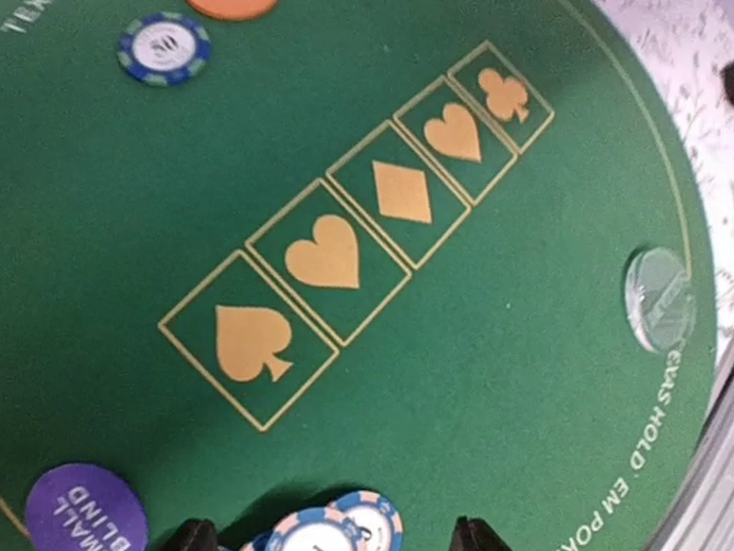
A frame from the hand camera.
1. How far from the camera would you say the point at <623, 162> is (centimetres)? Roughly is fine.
27 centimetres
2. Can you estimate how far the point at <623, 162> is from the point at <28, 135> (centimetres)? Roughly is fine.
31 centimetres
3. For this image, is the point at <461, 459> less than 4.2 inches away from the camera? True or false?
false
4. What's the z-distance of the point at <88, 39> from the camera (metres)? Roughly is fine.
0.18 metres
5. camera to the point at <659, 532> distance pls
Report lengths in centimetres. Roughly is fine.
24 centimetres
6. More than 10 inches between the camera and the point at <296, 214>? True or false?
false
